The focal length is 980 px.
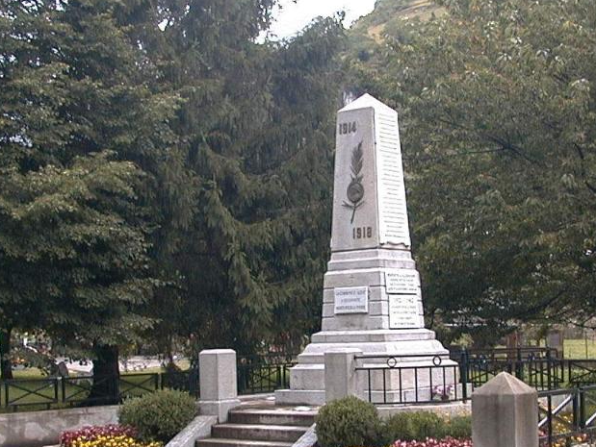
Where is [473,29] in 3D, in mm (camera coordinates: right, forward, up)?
(4452, 25091, 4931)

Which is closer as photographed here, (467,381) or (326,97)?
(467,381)

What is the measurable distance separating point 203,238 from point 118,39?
5355mm

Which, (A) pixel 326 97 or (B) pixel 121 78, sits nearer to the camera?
(B) pixel 121 78

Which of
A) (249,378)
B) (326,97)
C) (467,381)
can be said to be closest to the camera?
(467,381)

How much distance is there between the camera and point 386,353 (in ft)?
55.0

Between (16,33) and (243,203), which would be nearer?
(16,33)

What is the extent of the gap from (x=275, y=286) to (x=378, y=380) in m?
9.42

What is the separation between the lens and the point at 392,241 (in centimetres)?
1790

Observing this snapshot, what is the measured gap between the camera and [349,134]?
1814 centimetres

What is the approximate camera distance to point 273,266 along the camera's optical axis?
25.9m

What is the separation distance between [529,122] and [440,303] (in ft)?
17.9

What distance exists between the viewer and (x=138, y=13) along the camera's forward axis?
25.5 metres

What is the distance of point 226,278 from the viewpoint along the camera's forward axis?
2496 cm

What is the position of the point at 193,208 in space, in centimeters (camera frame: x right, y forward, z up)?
(-255, 2395, 37)

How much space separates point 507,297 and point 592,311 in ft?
7.19

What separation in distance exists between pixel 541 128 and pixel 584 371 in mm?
5641

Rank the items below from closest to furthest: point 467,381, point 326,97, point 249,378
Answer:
point 467,381 → point 249,378 → point 326,97

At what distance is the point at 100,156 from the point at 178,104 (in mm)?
3272

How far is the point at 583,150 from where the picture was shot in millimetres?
22663

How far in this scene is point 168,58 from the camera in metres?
25.4

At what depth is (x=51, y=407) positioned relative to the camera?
2061cm

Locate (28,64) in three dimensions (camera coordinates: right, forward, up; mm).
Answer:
(-5876, 21653, 3456)
